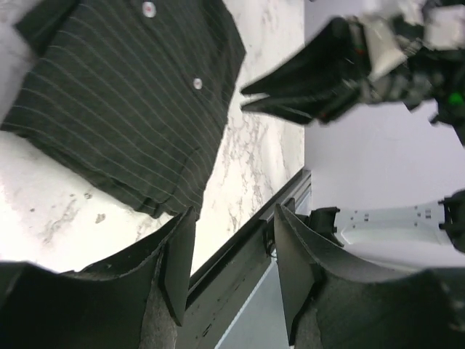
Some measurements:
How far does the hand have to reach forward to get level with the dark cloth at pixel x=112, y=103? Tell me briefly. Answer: Close to 10.6 cm.
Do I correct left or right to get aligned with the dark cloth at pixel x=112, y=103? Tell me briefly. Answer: Left, judging by the image.
